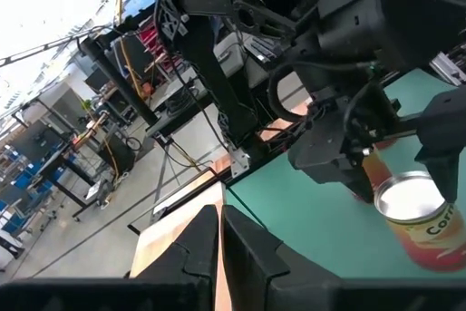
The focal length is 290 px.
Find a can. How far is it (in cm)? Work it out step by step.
Pixel: (426, 222)
Opposite edges: (400, 241), (453, 204)
Span in pixels = √((453 − 400)² + (241 − 204)²) = 65 px
True span ≈ 6.7 cm
Distance from the camera = focal length × true span ÷ span in pixels = 290 × 6.7 ÷ 65 = 29.9 cm
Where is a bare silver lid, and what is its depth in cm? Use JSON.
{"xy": [410, 199], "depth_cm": 30.8}
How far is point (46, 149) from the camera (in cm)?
421.1
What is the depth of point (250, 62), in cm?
113.6
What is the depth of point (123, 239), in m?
3.022
